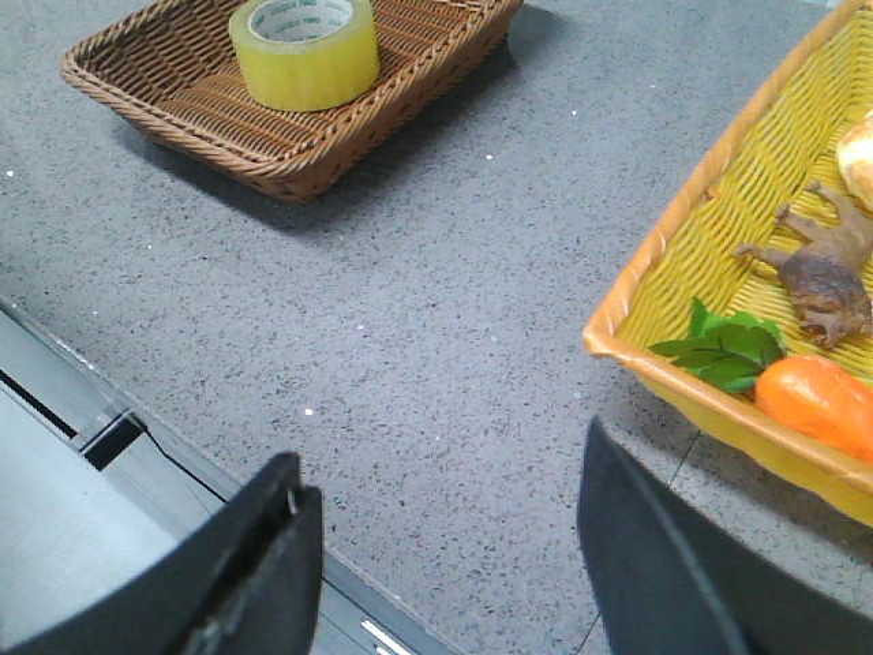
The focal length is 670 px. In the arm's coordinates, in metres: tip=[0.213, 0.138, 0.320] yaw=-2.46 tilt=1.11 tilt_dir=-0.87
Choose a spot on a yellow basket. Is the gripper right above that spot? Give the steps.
Yellow basket: at (682, 273)
Spot straight below the gripper: below the image
Gap right in the image ≈ 0.120 m
Gap up in the image ≈ 0.197 m
Image right, in the arm's axes = (cos(yaw), sin(yaw)) = (cos(-2.46), sin(-2.46)) = (-0.777, -0.630)
Image up, in the arm's axes = (-sin(yaw), cos(yaw)) = (0.630, -0.777)
Move = gap right × image right + gap up × image up = 0.120 × (-0.777, -0.630) + 0.197 × (0.630, -0.777) = (0.031, -0.229) m
Target = tip + move = (0.213, 0.138) + (0.031, -0.229) = (0.244, -0.091) m
Length of the move = √(0.031² + (-0.229)²) = 0.231 m
Lined up (within 0.02 m)? 0.231 ≥ 0.02, so no
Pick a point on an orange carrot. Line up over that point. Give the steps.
Orange carrot: at (819, 403)
Spot straight below the gripper: below the image
Gap right in the image ≈ 0.158 m
Gap up in the image ≈ 0.115 m
Image right, in the arm's axes = (cos(yaw), sin(yaw)) = (cos(-2.46), sin(-2.46)) = (-0.777, -0.630)
Image up, in the arm's axes = (-sin(yaw), cos(yaw)) = (0.630, -0.777)
Move = gap right × image right + gap up × image up = 0.158 × (-0.777, -0.630) + 0.115 × (0.630, -0.777) = (-0.050, -0.189) m
Target = tip + move = (0.213, 0.138) + (-0.050, -0.189) = (0.163, -0.051) m
Length of the move = √((-0.050)² + (-0.189)²) = 0.196 m
Lined up before the move (within 0.02 m)? 0.196 ≥ 0.02, so no
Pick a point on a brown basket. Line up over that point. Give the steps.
Brown basket: at (273, 137)
Spot straight below the gripper: below the image
Gap right in the image ≈ -0.131 m
Gap up in the image ≈ 0.391 m
Image right, in the arm's axes = (cos(yaw), sin(yaw)) = (cos(-2.46), sin(-2.46)) = (-0.777, -0.630)
Image up, in the arm's axes = (-sin(yaw), cos(yaw)) = (0.630, -0.777)
Move = gap right × image right + gap up × image up = -0.131 × (-0.777, -0.630) + 0.391 × (0.630, -0.777) = (0.348, -0.221) m
Target = tip + move = (0.213, 0.138) + (0.348, -0.221) = (0.561, -0.083) m
Length of the move = √(0.348² + (-0.221)²) = 0.412 m
Lined up before the move (within 0.02 m)? 0.412 ≥ 0.02, so no
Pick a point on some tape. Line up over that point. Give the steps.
Tape: at (304, 48)
Spot straight below the gripper: below the image
Gap right in the image ≈ -0.099 m
Gap up in the image ≈ 0.418 m
Image right, in the arm's axes = (cos(yaw), sin(yaw)) = (cos(-2.46), sin(-2.46)) = (-0.777, -0.630)
Image up, in the arm's axes = (-sin(yaw), cos(yaw)) = (0.630, -0.777)
Move = gap right × image right + gap up × image up = -0.099 × (-0.777, -0.630) + 0.418 × (0.630, -0.777) = (0.340, -0.262) m
Target = tip + move = (0.213, 0.138) + (0.340, -0.262) = (0.553, -0.124) m
Length of the move = √(0.340² + (-0.262)²) = 0.429 m
Lined up before the move (within 0.02 m)? 0.429 ≥ 0.02, so no
